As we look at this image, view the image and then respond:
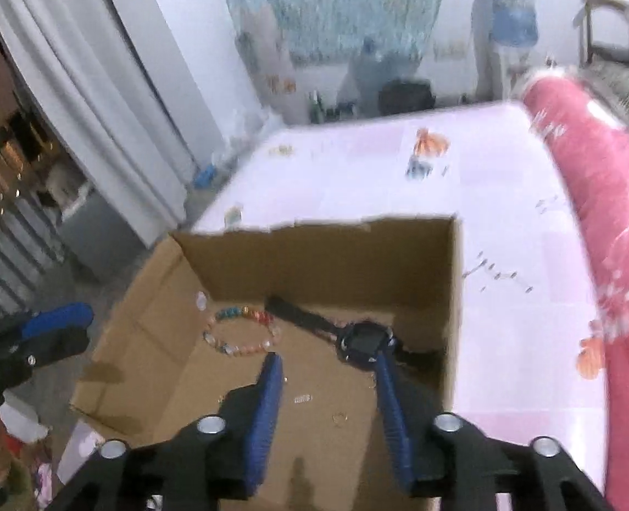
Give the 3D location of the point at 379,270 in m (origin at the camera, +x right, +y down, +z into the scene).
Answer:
(0.057, 0.012, 0.289)

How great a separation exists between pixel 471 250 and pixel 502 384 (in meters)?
0.156

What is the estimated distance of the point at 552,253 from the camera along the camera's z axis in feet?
0.931

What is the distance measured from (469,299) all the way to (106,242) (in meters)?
1.559

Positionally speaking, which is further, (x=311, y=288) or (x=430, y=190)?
(x=430, y=190)

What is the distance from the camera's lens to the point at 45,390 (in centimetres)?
111.0

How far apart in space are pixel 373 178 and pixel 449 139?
151mm

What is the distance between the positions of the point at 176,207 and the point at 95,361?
1.386m

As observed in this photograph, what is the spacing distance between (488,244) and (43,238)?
8.671ft

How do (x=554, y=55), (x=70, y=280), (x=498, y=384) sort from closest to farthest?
(x=498, y=384), (x=554, y=55), (x=70, y=280)

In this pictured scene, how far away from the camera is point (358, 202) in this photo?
1.532 feet

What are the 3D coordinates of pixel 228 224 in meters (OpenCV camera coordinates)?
(-0.138, -0.050, 0.527)

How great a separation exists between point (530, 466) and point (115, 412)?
1.090 feet

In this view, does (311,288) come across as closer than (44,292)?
Yes

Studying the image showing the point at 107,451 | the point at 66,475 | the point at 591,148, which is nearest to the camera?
the point at 107,451

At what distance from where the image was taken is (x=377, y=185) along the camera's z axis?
0.483 m

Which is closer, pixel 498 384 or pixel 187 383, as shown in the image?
pixel 498 384

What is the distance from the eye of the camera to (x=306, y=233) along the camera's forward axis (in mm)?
286

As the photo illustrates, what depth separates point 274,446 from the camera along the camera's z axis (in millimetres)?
260

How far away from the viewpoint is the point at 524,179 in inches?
14.68

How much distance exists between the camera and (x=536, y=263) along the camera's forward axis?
285 mm

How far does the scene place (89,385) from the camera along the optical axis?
0.240 meters

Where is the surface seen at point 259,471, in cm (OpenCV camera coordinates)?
(-1.4, 5.1, 6.8)
